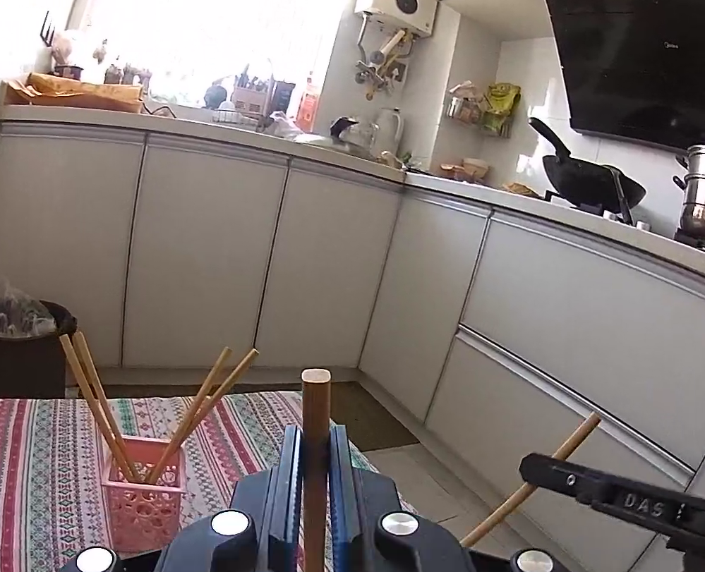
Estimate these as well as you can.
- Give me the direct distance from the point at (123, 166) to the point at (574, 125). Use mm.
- 1438 mm
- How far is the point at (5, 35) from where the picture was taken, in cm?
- 60.2 cm
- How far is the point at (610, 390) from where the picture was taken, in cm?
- 75.8 cm
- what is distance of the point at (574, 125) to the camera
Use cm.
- 134.8 cm
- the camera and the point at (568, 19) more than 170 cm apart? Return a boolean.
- false
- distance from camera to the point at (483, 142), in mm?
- 1771 mm
